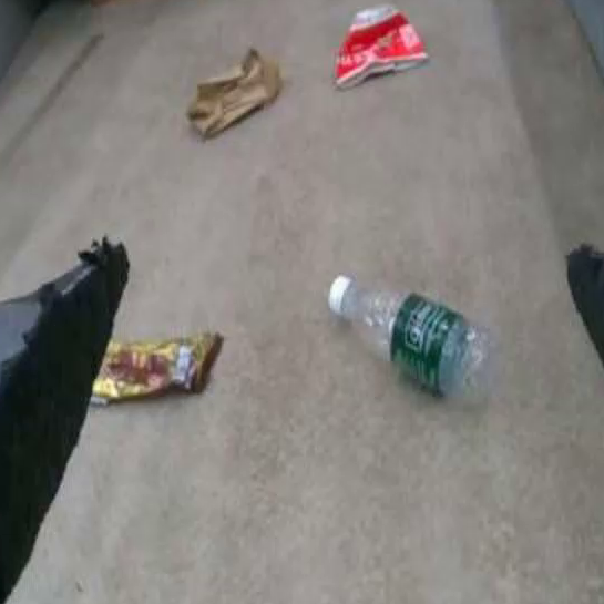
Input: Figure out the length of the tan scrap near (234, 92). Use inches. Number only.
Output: 7.1
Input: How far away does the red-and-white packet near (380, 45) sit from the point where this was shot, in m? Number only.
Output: 0.972
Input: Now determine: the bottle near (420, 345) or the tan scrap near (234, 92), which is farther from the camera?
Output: tan scrap
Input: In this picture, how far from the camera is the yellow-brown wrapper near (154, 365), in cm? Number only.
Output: 62.5
